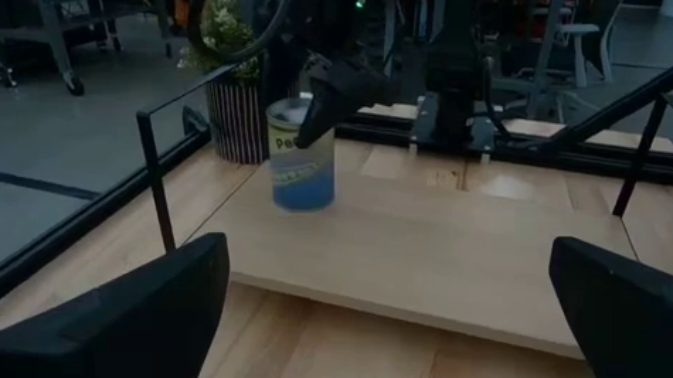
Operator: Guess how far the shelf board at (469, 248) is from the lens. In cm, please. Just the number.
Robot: 42
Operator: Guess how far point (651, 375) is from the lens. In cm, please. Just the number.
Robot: 8
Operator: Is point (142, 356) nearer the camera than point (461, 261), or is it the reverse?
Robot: point (142, 356)
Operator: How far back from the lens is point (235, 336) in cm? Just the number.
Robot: 39
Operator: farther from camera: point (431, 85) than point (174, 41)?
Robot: No.
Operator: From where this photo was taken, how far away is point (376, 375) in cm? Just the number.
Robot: 36
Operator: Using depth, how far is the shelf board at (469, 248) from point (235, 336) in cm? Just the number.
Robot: 22
